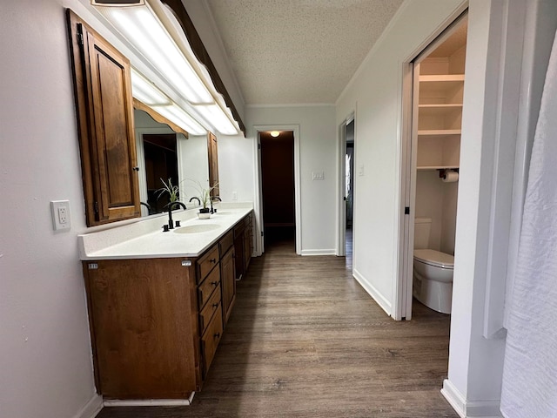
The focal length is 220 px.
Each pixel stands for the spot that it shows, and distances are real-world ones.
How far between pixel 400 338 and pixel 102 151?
235cm

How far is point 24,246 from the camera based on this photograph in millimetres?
857

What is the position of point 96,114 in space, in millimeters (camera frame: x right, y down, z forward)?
(-963, -499, 1165)

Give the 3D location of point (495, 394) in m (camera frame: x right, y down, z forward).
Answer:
(1.08, 0.92, 1.10)

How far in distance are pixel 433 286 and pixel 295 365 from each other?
1.48m

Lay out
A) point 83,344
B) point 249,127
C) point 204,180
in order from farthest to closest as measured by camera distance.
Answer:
point 249,127 → point 204,180 → point 83,344

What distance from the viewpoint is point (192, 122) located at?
2.53 metres

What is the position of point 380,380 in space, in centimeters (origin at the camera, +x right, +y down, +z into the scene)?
(62, 104, 133)

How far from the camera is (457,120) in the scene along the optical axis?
213cm

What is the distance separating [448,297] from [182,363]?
7.20 ft

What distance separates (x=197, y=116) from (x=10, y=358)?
2.47 meters

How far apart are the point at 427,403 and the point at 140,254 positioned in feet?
5.65

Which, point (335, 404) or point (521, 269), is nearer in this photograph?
point (521, 269)

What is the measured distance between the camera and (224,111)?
2.28m

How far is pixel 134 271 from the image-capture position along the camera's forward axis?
1.14 metres

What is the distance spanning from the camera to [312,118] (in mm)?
3508

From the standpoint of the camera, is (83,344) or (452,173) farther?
(452,173)

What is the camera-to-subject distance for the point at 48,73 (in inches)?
37.3

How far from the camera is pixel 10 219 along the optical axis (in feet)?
2.66

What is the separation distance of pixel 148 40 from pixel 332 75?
6.68 feet

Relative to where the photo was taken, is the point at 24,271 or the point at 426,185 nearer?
the point at 24,271

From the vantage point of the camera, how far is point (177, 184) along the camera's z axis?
229cm

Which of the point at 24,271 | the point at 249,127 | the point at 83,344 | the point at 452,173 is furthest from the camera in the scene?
the point at 249,127
